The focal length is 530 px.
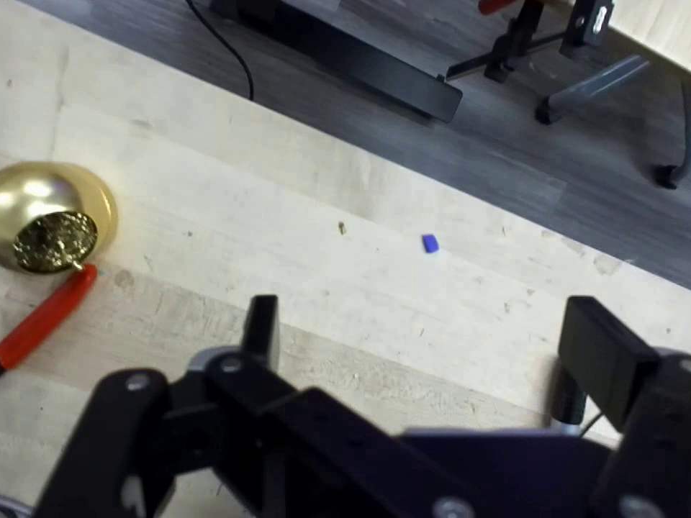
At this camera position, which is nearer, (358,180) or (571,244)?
(358,180)

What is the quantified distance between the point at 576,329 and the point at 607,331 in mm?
16

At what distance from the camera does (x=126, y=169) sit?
1.123 feet

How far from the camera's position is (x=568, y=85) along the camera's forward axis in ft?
4.197

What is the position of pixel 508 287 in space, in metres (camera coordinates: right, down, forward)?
(0.123, 0.022, 0.407)

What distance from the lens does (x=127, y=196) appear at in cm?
34.5

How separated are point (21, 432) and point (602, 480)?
1.304 feet

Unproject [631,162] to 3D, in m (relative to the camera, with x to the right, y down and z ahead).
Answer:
(0.762, -0.257, 1.446)

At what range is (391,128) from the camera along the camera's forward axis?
1.340 metres

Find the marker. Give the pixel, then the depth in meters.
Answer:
[570,403], 0.413 meters

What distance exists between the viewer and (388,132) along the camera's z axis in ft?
4.408

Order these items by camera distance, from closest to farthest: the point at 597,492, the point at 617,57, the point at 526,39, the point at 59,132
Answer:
the point at 597,492 < the point at 59,132 < the point at 526,39 < the point at 617,57

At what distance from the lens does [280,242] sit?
14.54 inches

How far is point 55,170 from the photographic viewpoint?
29.0cm

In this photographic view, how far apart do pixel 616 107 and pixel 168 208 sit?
138.0cm

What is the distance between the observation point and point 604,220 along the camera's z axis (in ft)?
4.849

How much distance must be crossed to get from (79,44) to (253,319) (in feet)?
0.920

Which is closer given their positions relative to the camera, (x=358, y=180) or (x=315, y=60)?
(x=358, y=180)
